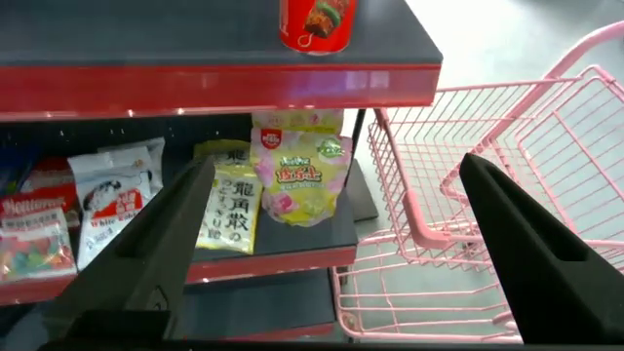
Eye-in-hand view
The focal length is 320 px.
[request] distance from camera to the surface at 79,259?
[reply] About 56.4 cm
[request] How much farther into the scene does the surface at 339,314 lie than the surface at 331,193?
[reply] About 32.5 cm
[request] If you measured from the camera, how much farther would the surface at 605,234 be than the surface at 120,174?
[reply] About 70.7 cm
[request] Need depth of the surface at 65,246 from the camera.
[reply] About 56.7 cm
[request] What's the camera's distance to the surface at 448,59?
[reply] About 207.4 cm
[request] How far is the surface at 339,314 away from the surface at 448,59?
[reply] About 182.6 cm
